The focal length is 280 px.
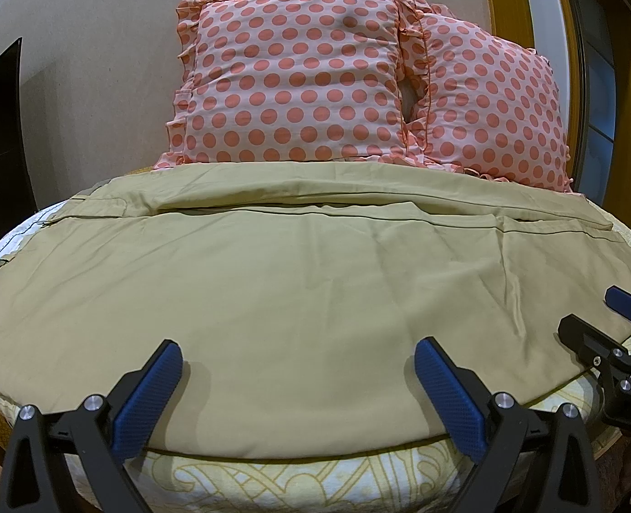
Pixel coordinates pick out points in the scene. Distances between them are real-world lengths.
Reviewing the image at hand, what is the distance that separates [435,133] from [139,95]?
69.8cm

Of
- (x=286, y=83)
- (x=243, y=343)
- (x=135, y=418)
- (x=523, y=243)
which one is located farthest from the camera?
(x=286, y=83)

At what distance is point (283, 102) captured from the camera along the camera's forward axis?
0.441 m

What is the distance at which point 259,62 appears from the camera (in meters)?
0.420

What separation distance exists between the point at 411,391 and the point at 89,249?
10.80 inches

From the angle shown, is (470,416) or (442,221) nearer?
(470,416)

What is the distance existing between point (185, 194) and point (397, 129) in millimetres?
405

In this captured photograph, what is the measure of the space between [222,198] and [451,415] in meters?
0.258

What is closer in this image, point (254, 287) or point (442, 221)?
point (254, 287)

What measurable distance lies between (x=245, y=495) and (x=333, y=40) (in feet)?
1.994

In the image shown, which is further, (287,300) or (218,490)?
(287,300)

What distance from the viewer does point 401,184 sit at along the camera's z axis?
1.104 feet

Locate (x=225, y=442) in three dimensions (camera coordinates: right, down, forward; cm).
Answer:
(-3.1, 6.5, 7.7)

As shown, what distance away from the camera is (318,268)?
0.173 meters

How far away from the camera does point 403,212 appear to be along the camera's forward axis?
25.5 centimetres

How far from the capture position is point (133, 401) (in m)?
0.062

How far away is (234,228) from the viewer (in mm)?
224

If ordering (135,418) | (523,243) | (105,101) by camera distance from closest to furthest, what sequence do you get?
(135,418) < (523,243) < (105,101)

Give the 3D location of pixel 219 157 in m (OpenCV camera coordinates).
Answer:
(-0.177, -0.187, 0.474)

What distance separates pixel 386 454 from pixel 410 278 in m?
0.108

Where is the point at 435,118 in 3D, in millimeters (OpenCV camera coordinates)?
(247, -281, 479)

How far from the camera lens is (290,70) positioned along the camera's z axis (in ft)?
1.391

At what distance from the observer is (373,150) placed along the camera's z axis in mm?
467
